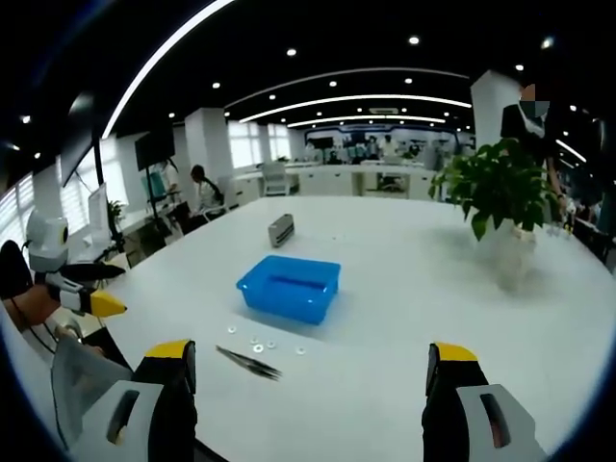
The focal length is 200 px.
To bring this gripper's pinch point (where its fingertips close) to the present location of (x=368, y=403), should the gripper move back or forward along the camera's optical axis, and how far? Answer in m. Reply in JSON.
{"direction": "forward", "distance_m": 0.059}

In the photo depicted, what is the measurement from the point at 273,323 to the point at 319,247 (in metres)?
0.290

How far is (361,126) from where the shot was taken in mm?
5001

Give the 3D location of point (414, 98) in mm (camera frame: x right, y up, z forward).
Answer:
(2383, 3395, 3301)

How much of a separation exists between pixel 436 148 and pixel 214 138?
417.9 cm

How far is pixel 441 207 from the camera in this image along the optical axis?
832 millimetres

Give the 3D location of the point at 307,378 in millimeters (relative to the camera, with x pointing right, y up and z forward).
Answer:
(-4, -176, 230)

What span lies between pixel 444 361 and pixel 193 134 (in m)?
4.720

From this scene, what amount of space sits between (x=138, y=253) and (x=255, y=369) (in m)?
2.967

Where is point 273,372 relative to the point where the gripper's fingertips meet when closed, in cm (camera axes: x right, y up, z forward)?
(-5.5, -11.4, 11.5)

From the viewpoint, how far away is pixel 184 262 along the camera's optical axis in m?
0.567

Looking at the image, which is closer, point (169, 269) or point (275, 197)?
point (169, 269)

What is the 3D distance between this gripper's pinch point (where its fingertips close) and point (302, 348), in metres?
0.178

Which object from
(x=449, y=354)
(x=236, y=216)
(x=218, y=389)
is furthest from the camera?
(x=236, y=216)

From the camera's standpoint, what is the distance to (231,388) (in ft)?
0.701

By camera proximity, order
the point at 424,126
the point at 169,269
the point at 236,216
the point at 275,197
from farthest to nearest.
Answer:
1. the point at 424,126
2. the point at 275,197
3. the point at 236,216
4. the point at 169,269

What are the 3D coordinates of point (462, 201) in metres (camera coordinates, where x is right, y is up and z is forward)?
(0.404, 0.119, 0.423)

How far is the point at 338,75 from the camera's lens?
2.748 m

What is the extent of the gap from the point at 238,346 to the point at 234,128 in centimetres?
600.9

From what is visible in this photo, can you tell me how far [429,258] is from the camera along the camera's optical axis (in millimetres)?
459

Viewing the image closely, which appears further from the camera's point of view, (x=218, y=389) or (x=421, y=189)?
(x=421, y=189)

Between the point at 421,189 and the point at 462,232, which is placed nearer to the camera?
the point at 462,232

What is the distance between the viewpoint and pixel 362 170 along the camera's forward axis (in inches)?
102.56

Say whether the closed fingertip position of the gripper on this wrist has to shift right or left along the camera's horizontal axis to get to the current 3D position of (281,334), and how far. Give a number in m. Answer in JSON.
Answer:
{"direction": "left", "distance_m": 0.051}

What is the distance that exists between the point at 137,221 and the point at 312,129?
540.9 cm

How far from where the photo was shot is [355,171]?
2587 millimetres

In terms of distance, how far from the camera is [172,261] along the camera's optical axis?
584 millimetres
